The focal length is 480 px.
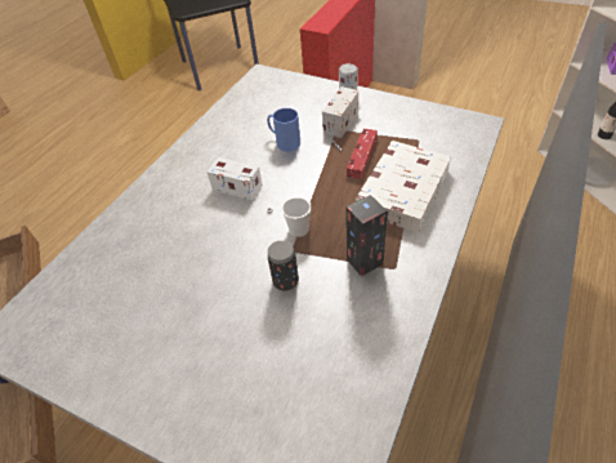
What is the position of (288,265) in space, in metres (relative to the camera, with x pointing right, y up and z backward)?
(-0.046, -0.077, -1.117)

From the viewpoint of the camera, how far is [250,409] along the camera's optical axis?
3.321 ft

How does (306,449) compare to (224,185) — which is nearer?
(306,449)

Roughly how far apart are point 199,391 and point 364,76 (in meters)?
2.142

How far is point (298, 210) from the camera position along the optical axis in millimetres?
1312

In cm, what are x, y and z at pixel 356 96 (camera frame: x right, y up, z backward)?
(16.3, 45.7, -158.7)

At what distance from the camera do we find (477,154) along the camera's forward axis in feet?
4.863

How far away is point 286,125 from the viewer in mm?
1471

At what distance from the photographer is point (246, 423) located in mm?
994

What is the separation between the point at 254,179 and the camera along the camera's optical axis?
4.553 feet

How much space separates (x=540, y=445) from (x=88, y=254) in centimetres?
116.2

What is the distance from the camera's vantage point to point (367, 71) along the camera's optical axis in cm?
274.2

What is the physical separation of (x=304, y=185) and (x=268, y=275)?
0.340 m

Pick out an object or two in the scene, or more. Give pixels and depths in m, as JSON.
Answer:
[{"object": "box", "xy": [366, 235], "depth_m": 1.093}, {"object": "mug", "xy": [285, 130], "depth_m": 1.486}, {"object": "cup", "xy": [297, 209], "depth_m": 1.309}]

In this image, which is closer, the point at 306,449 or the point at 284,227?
the point at 306,449

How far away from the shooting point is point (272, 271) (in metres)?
1.145

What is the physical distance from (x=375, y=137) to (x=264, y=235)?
50.6 centimetres

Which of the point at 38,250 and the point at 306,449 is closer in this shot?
the point at 306,449
